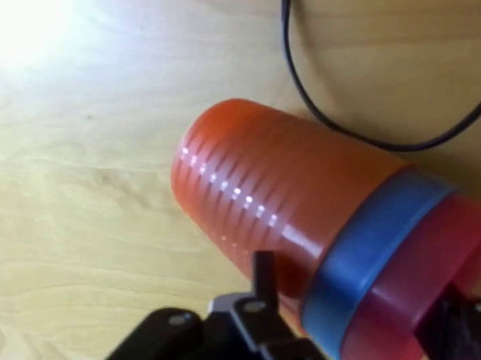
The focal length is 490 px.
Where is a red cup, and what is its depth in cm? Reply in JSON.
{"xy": [413, 277], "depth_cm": 13.7}
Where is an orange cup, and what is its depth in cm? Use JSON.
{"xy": [281, 170], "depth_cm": 16.8}
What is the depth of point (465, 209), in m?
0.146
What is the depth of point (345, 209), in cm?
15.0
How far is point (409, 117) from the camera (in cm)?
19.7
